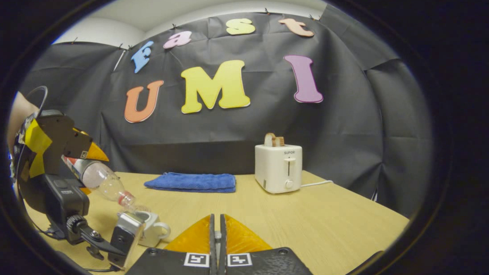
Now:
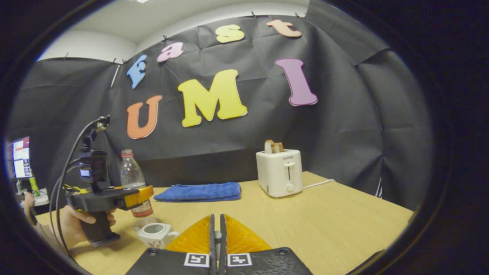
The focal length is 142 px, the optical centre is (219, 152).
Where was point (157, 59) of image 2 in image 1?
[164, 45]
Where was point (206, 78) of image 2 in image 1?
[211, 67]
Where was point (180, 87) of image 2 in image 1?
[183, 74]
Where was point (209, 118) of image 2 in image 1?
[210, 106]
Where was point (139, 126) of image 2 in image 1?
[137, 110]
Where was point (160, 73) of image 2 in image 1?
[164, 59]
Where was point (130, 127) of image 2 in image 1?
[127, 110]
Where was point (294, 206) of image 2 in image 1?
[291, 204]
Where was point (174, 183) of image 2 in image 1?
[167, 170]
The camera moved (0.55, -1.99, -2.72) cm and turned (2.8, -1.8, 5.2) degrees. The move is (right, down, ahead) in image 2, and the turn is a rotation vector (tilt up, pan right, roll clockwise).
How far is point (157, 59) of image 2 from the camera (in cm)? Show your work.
In image 1: (164, 45)
Lens distortion: too large to triangulate
Depth by eye ≈ 83.1 cm
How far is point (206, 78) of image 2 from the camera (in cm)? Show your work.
In image 1: (211, 67)
Lens distortion: too large to triangulate
Depth by eye ≈ 71.1 cm
